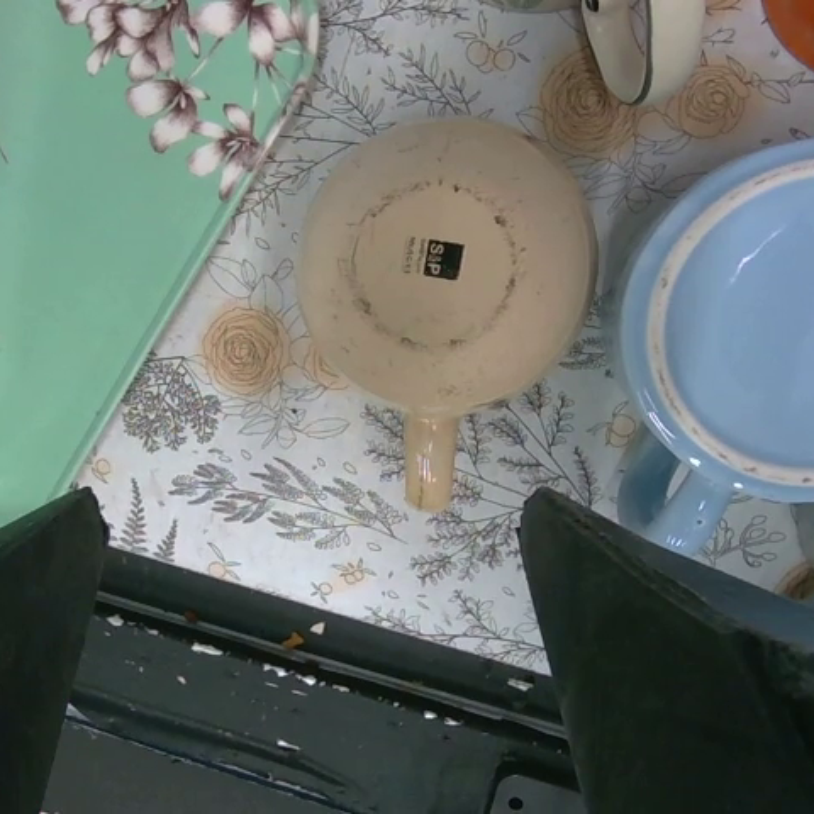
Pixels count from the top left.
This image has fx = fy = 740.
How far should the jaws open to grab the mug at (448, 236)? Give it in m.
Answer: approximately 0.090 m
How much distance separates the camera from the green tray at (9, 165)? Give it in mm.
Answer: approximately 330 mm
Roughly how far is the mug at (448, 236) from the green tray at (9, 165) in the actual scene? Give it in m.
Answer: approximately 0.220 m
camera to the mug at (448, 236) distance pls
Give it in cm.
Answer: approximately 21.4 cm
